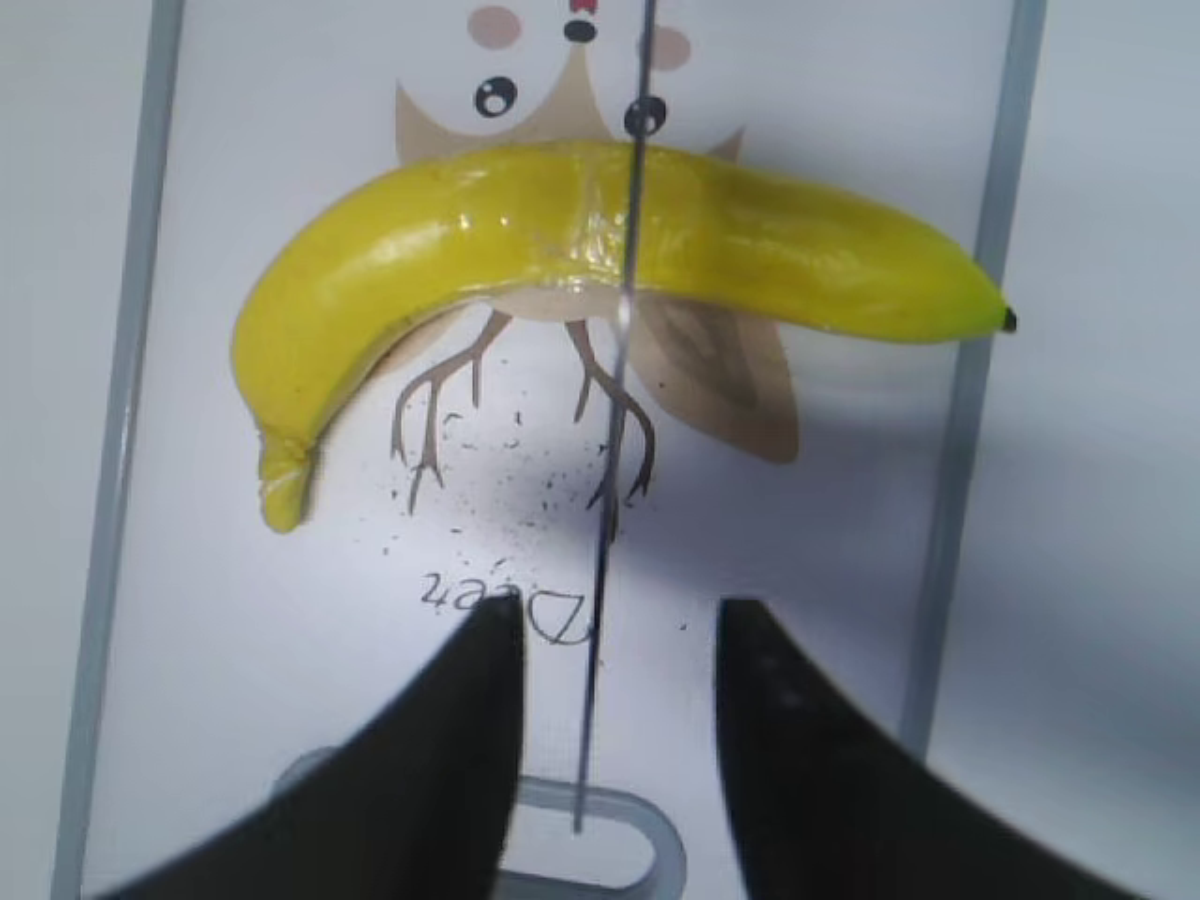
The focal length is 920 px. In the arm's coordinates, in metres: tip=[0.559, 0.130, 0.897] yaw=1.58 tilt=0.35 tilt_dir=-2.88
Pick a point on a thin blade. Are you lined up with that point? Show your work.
Thin blade: pixel (630, 220)
Where the gripper would land: (654, 538)
Error right in the picture ~ -0.005 m
Error up in the picture ~ 0.074 m
Picture right, in the arm's axes = (cos(yaw), sin(yaw)) = (cos(1.58), sin(1.58)) = (-0.009, 1.000)
Picture up, in the arm's axes = (-sin(yaw), cos(yaw)) = (-1.000, -0.009)
Move = error right * picture right + error up * picture up = -0.005 * (-0.009, 1.000) + 0.074 * (-1.000, -0.009) = (-0.074, -0.006) m
New position = tip + move = (0.559, 0.130) + (-0.074, -0.006) = (0.485, 0.124) m
Distance to move = sqrt((-0.074)**2 + (-0.006)**2) = 0.074 m
Lined up (within 0.02 m)? 0.074 >= 0.02, so no
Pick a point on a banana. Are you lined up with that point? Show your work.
Banana: pixel (439, 233)
Where the gripper would land: (654, 538)
Error right in the picture ~ -0.046 m
Error up in the picture ~ 0.071 m
Picture right, in the arm's axes = (cos(yaw), sin(yaw)) = (cos(1.58), sin(1.58)) = (-0.009, 1.000)
Picture up, in the arm's axes = (-sin(yaw), cos(yaw)) = (-1.000, -0.009)
Move = error right * picture right + error up * picture up = -0.046 * (-0.009, 1.000) + 0.071 * (-1.000, -0.009) = (-0.071, -0.047) m
New position = tip + move = (0.559, 0.130) + (-0.071, -0.047) = (0.488, 0.083) m
Distance to move = sqrt((-0.071)**2 + (-0.047)**2) = 0.085 m
Lined up (within 0.02 m)? 0.085 >= 0.02, so no
